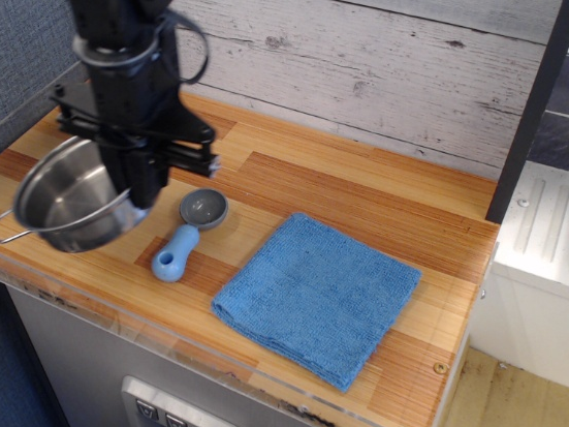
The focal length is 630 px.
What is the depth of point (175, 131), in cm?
32.6
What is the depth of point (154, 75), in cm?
32.5
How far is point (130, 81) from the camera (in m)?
0.31
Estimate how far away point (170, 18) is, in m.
0.32
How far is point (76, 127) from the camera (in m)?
0.36
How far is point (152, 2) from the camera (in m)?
0.28
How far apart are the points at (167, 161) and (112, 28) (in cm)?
8.5
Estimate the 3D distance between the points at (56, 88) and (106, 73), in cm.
5.6
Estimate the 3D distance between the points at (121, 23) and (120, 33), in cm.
0.6
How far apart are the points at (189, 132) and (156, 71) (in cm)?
3.6
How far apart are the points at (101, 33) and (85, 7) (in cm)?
1.4
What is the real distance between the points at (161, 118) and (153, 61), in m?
0.03
